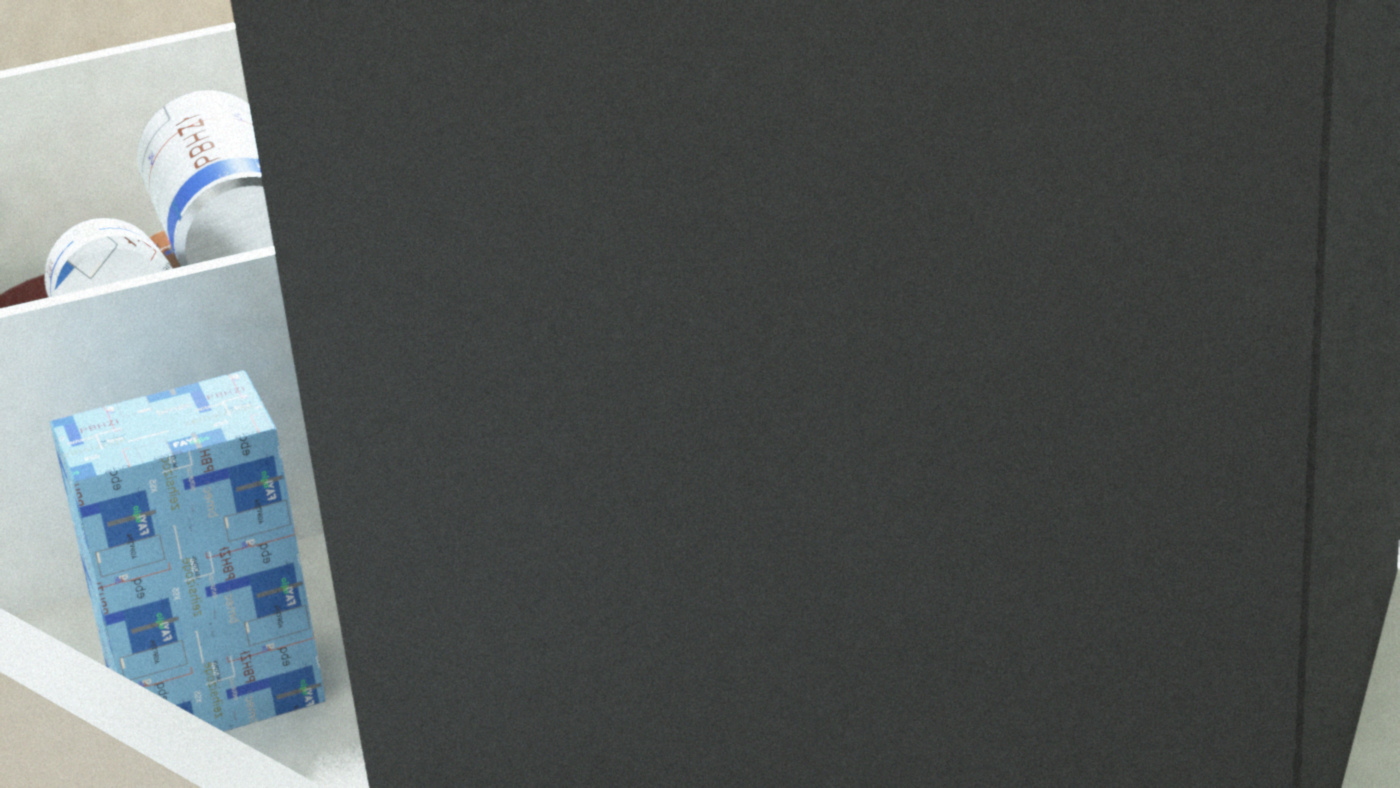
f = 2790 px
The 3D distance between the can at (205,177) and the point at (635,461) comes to 1.4 feet.
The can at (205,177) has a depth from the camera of 4.8 feet.
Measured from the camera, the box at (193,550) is 4.2 feet away.
